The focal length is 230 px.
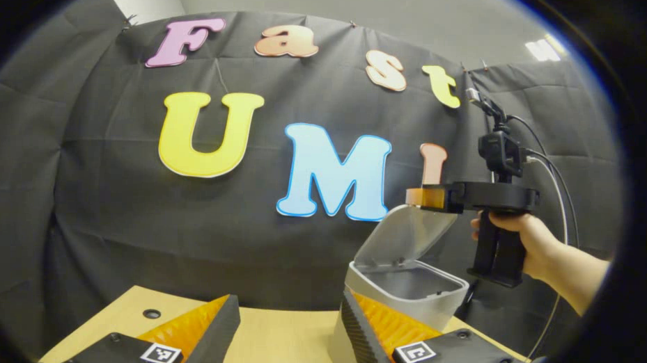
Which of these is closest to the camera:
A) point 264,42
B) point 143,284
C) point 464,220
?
point 143,284

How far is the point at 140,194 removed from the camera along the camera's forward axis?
56.5 cm

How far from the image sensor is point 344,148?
785mm

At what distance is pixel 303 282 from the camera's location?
0.70 metres

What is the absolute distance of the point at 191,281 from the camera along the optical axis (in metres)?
0.59

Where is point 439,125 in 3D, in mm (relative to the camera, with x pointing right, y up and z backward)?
(564, 311, -938)

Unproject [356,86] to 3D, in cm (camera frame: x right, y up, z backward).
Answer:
(14.5, 43.2, -82.0)

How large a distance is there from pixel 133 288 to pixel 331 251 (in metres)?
0.77

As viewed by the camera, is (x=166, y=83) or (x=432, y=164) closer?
(x=166, y=83)

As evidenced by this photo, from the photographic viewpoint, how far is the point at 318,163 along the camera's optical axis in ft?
2.43

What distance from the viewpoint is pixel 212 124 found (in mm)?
660

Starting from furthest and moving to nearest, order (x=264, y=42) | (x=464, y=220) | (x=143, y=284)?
(x=464, y=220)
(x=264, y=42)
(x=143, y=284)

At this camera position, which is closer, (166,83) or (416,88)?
(166,83)

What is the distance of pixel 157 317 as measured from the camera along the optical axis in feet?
1.32

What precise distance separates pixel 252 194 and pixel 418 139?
71.2 cm

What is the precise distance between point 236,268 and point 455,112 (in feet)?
4.25

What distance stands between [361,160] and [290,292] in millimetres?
588

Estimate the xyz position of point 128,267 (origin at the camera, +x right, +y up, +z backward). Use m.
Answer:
(-0.702, -0.346, -0.522)

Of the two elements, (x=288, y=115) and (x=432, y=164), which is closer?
(x=288, y=115)

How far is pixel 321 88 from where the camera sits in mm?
777

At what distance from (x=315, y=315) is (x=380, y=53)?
1269mm

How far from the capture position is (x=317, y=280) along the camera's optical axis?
28.27 inches

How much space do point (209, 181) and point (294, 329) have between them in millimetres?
602
